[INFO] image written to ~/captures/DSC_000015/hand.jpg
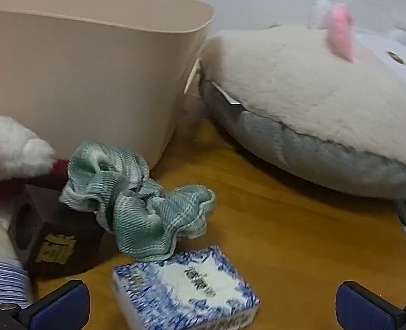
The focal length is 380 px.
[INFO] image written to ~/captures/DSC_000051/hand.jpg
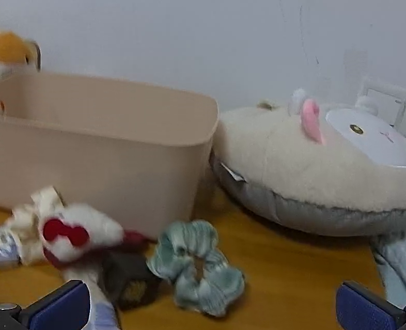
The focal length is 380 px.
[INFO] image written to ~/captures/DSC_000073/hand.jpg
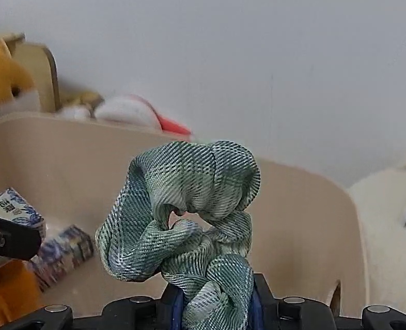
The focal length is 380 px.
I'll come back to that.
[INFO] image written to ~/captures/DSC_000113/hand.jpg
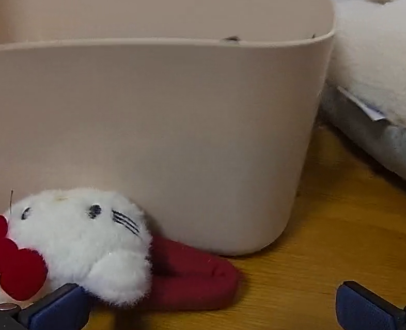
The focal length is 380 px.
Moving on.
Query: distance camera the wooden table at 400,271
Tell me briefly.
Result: That's 18.8 cm.
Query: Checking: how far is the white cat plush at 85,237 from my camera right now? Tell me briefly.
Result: Somewhere near 13.7 cm.
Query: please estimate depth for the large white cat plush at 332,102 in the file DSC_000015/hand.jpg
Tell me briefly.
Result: It's roughly 26.6 cm from the lens.
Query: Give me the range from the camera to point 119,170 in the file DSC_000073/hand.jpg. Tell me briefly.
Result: Close to 30.6 cm.
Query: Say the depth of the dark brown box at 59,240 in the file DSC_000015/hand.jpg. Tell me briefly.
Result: 18.2 cm or so.
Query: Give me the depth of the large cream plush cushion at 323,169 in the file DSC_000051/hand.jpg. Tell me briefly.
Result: 38.3 cm from the camera.
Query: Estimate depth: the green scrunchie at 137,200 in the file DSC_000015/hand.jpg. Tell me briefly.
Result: The green scrunchie at 137,200 in the file DSC_000015/hand.jpg sits about 19.3 cm away.
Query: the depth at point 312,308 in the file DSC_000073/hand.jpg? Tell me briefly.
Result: Point 312,308 in the file DSC_000073/hand.jpg sits about 9.1 cm away.
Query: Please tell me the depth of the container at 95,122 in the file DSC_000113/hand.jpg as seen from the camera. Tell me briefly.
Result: 14.3 cm from the camera.
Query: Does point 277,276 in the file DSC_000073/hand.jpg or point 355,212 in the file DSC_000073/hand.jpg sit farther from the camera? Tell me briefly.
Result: Point 277,276 in the file DSC_000073/hand.jpg is more distant.
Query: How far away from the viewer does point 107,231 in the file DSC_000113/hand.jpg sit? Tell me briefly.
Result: I'd estimate 14.0 cm.
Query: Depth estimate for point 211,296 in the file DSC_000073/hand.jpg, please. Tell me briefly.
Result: Its depth is about 11.3 cm.
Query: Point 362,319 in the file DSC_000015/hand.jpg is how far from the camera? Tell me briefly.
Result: The camera is 10.6 cm from point 362,319 in the file DSC_000015/hand.jpg.
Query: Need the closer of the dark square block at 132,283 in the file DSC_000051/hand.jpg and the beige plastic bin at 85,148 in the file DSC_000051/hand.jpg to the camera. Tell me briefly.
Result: The dark square block is in front.
